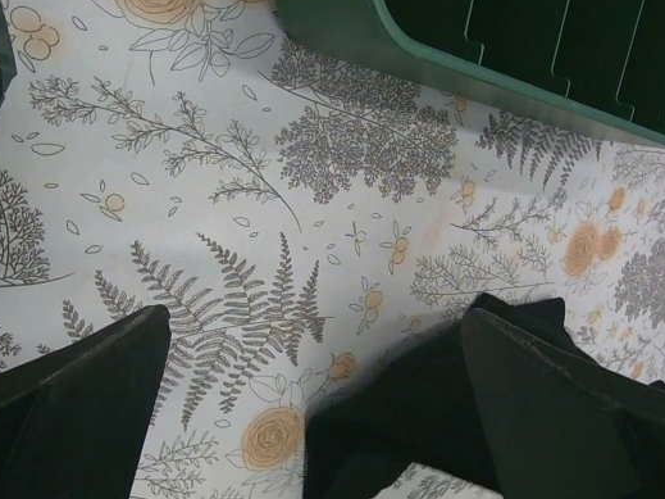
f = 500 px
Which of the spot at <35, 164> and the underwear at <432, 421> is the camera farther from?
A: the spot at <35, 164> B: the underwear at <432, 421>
B
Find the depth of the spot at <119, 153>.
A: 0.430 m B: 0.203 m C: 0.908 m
B
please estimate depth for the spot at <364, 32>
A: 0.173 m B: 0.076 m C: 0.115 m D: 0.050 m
A
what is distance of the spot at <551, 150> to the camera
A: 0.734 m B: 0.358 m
B
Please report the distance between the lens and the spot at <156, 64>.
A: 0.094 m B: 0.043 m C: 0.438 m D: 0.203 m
D
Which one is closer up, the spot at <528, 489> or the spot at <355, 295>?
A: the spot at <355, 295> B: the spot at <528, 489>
B
